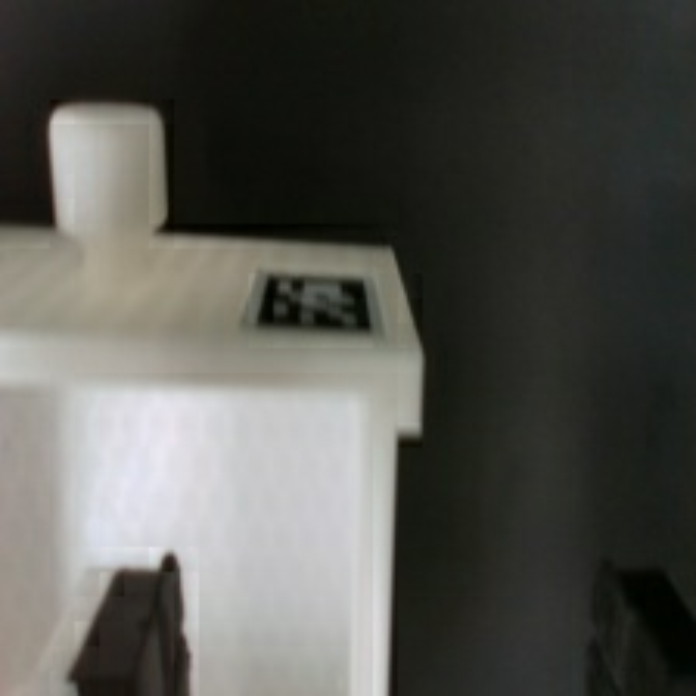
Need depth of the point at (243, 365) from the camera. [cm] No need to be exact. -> 7 cm
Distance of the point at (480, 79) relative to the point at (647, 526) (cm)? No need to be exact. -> 8 cm
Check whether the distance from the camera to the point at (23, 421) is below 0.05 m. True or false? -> false
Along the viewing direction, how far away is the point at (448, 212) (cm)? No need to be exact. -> 11 cm
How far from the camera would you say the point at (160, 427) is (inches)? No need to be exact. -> 5 in
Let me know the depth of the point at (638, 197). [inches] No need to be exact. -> 5 in
